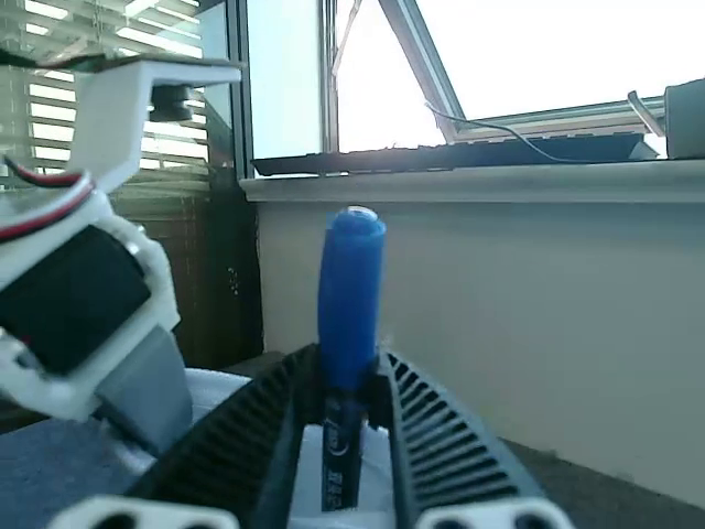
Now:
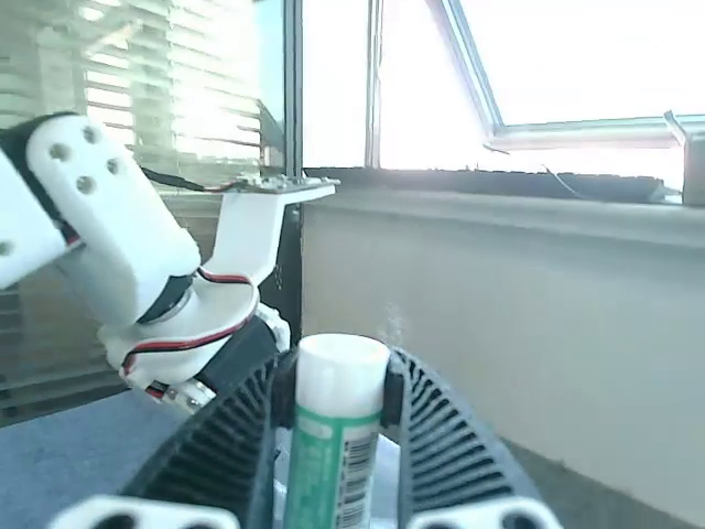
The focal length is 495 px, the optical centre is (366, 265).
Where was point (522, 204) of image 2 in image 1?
[492, 175]
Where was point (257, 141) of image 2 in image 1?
[204, 138]
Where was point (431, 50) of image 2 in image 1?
[387, 43]
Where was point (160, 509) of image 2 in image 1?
on the gripper
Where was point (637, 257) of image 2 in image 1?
[620, 223]
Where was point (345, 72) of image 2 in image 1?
[298, 65]
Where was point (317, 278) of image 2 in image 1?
[276, 282]
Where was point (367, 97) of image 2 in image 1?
[322, 91]
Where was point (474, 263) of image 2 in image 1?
[443, 249]
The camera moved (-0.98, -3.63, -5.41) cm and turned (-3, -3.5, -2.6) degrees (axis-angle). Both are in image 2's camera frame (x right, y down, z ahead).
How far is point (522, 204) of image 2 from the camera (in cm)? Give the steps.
Same point in image 1: (492, 175)
Lens distortion: small
Corrected for the turn = (492, 175) rotated by (3, 3.5, 2.6) degrees = (531, 153)
Shift in y = 153 - 204 = -51 px
Pixels from centre = 153 - 265 = -112 px
Depth = (focal length * move down - pixels from centre * move ahead) / shift = (495 * (-3.63) - (-112) * (-5.41)) / (-51) = (-1796.85 - 605.92) / (-51) = -2402.77 / (-51) = 47.1 cm
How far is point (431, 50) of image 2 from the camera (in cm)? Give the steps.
Same point in image 1: (387, 43)
Lens distortion: small
Corrected for the turn = (387, 43) rotated by (3, 3.5, 2.6) degrees = (429, 12)
Shift in y = 12 - 50 = -38 px
Pixels from centre = 12 - 265 = -253 px
Depth = (focal length * move down - pixels from centre * move ahead) / shift = (495 * (-3.63) - (-253) * (-5.41)) / (-38) = (-1796.85 - 1368.73) / (-38) = -3165.58 / (-38) = 83.3 cm
